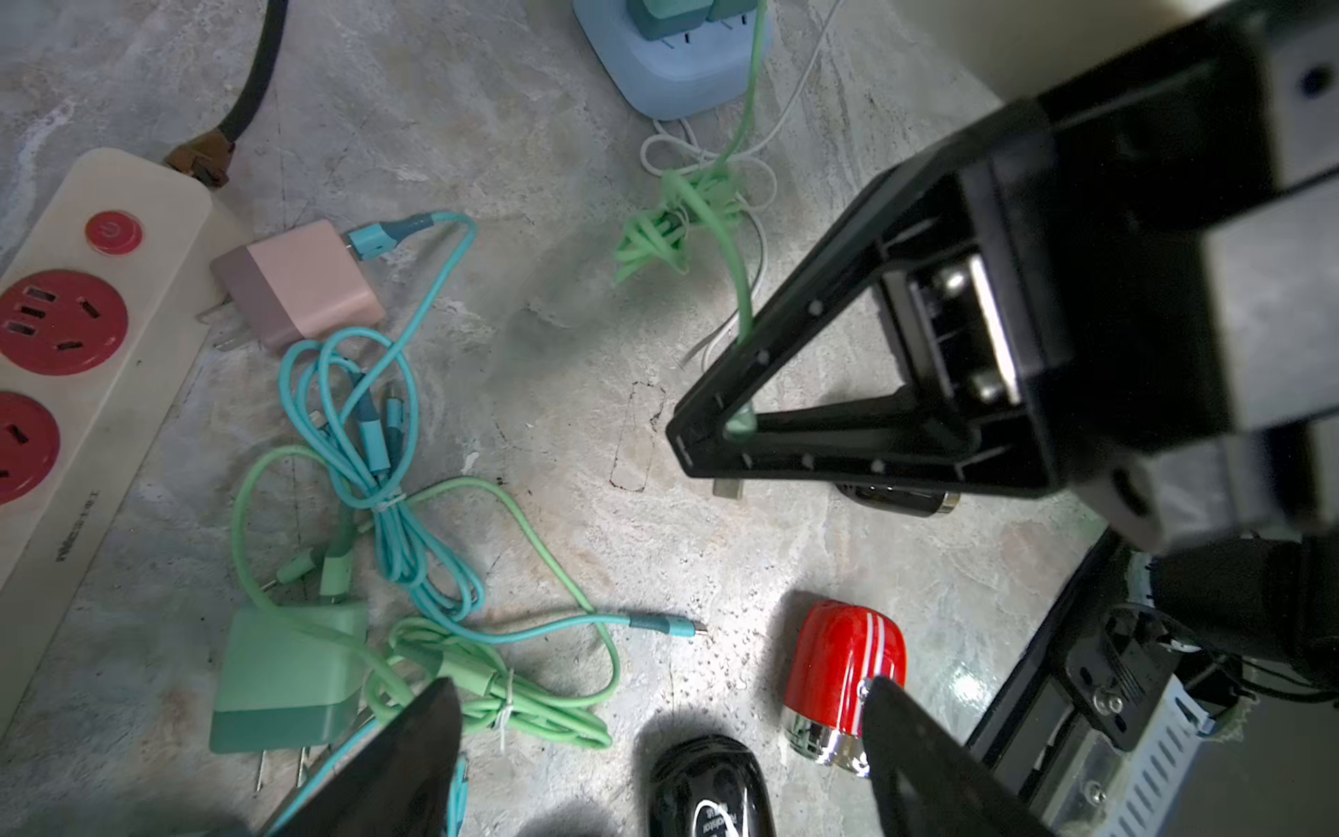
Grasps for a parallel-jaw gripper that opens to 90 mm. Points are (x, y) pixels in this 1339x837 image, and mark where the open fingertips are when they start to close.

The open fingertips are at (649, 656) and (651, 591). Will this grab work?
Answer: Yes

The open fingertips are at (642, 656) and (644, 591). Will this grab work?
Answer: Yes

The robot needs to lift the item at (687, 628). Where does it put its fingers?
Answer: [[640, 656], [646, 588]]

